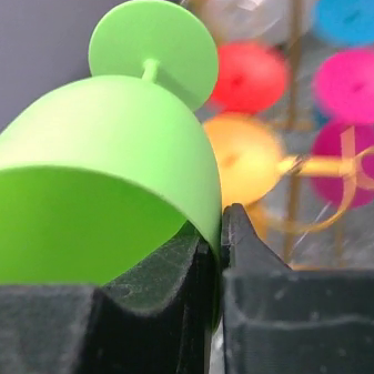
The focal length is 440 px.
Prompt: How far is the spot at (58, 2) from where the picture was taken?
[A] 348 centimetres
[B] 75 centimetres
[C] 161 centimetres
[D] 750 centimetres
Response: [B]

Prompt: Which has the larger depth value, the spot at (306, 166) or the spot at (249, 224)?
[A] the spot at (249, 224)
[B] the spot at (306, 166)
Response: [B]

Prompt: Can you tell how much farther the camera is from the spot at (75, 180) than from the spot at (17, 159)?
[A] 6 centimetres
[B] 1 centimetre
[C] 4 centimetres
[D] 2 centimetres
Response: [A]

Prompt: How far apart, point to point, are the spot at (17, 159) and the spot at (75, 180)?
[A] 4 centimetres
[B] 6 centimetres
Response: [B]

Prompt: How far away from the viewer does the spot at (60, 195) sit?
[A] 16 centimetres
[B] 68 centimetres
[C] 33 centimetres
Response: [A]

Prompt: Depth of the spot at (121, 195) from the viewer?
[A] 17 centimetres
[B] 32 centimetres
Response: [A]

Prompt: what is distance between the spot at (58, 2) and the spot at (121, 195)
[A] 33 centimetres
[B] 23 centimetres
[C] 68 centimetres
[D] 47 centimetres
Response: [C]

